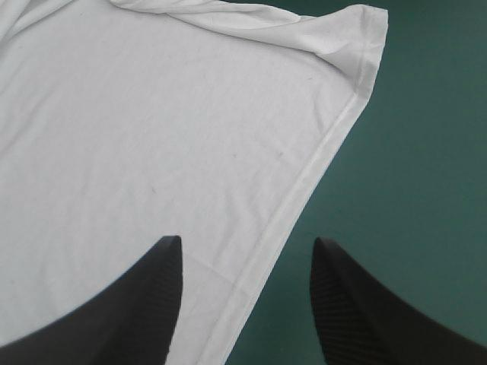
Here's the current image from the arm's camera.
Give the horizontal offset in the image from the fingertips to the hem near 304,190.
Right: 61 millimetres.
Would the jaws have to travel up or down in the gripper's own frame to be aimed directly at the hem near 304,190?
Down.
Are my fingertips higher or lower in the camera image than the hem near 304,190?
Lower.
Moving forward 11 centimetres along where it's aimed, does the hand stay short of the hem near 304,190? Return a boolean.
True
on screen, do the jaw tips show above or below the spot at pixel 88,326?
Above.
